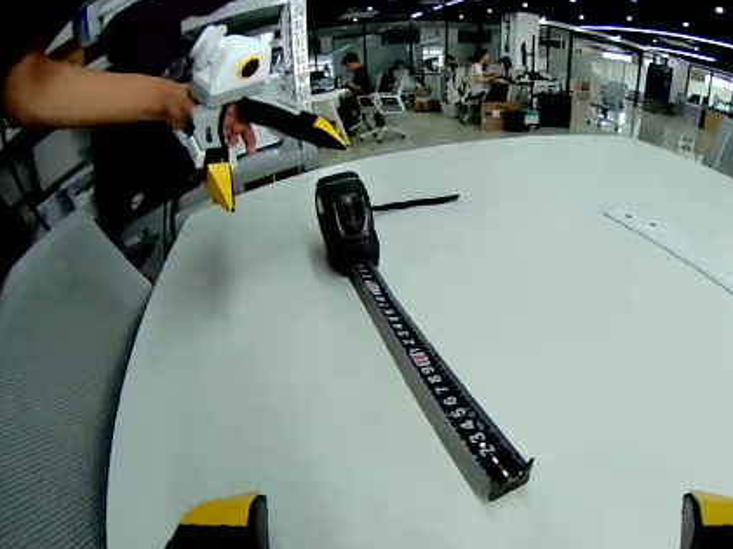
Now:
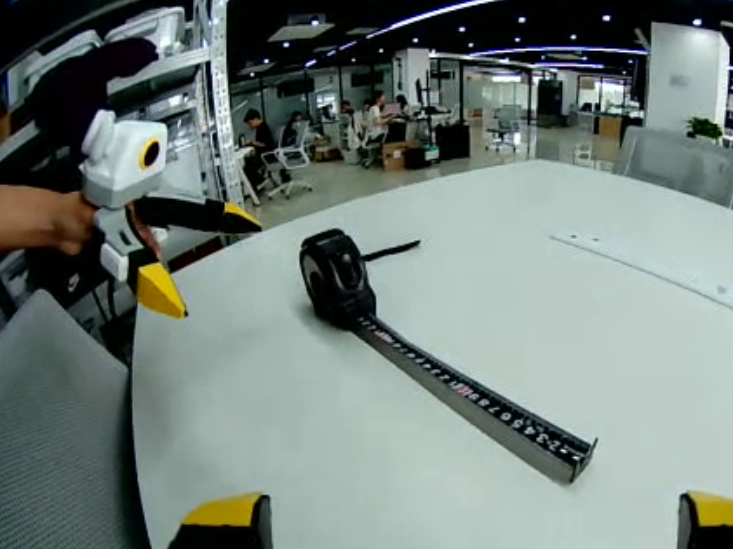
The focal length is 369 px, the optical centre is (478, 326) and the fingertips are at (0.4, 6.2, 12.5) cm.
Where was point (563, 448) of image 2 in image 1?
[495, 457]
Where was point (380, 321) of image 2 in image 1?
[376, 271]
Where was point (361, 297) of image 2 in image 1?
[363, 243]
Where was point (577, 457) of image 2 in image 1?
[507, 473]
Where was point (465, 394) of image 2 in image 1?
[420, 365]
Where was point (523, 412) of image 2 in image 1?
[470, 400]
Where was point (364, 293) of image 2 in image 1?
[368, 240]
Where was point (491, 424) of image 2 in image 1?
[431, 407]
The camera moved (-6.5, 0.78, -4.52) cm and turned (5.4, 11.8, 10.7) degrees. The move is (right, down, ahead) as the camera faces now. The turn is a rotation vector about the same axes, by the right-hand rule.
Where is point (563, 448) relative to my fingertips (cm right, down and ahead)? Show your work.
Match in image 1: (495, 457)
Lens distortion: small
Without the rotation = (495, 457) rotated by (-5.4, -11.8, -10.7) degrees = (447, 500)
Disparity in x = 447 − 563 = -116 px
Pixels from centre = 447 − 478 = -31 px
Depth = (focal length × move right − pixels from centre × move ahead) ÷ disparity = (369 × (-6.5) − (-31) × (-4.52)) ÷ (-116) = (-2398.5 − 140.12) ÷ (-116) = -2538.62 ÷ (-116) = 21.9 cm
Right of the camera ≈ 5.4 cm
Down from the camera ≈ 7.6 cm
Offset = (right, down, depth) − fingertips = (5.4, 7.6, 21.9) − (0.4, 6.2, 12.5) = (5.0, 1.4, 9.4) cm
Between the fingers? no
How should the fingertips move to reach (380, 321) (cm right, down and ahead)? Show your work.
Match in image 1: (376, 271)
Lens distortion: small
Without the rotation = (376, 271) rotated by (-5.4, -11.8, -10.7) degrees = (283, 332)
Disparity in x = 283 − 380 = -97 px
Pixels from centre = 283 − 478 = -195 px
Depth = (focal length × move right − pixels from centre × move ahead) ÷ disparity = (369 × (-6.5) − (-195) × (-4.52)) ÷ (-97) = (-2398.5 − 881.4) ÷ (-97) = -3279.9 ÷ (-97) = 33.8 cm
Right of the camera ≈ -9.2 cm
Down from the camera ≈ -0.5 cm
Offset = (right, down, depth) − fingertips = (-9.2, -0.5, 33.8) − (0.4, 6.2, 12.5) = (-9.6, -6.7, 21.3) cm
Between the fingers? no
